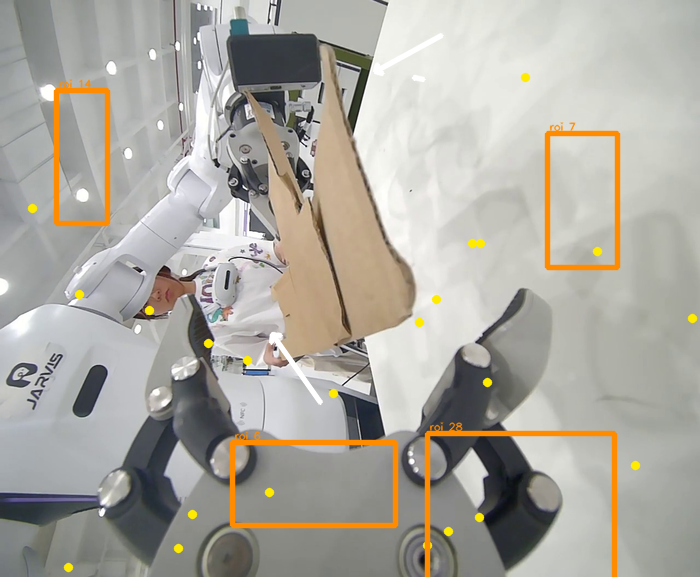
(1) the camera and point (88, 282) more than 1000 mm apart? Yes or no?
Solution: no
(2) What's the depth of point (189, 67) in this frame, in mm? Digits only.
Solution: 5436
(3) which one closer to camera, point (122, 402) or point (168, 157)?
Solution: point (122, 402)
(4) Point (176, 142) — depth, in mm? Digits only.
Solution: 5883
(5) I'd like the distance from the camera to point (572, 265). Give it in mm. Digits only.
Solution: 150
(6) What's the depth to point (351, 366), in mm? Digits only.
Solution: 1037
